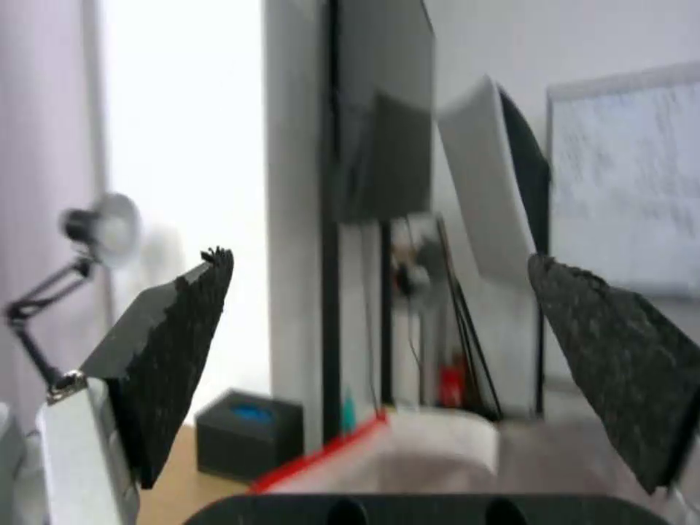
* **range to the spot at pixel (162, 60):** 0.855 meters
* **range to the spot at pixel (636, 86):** 2.071 meters
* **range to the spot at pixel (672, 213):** 2.086 meters
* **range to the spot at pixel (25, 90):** 1.019 meters
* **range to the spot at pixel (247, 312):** 0.829 meters
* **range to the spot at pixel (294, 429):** 0.749 meters
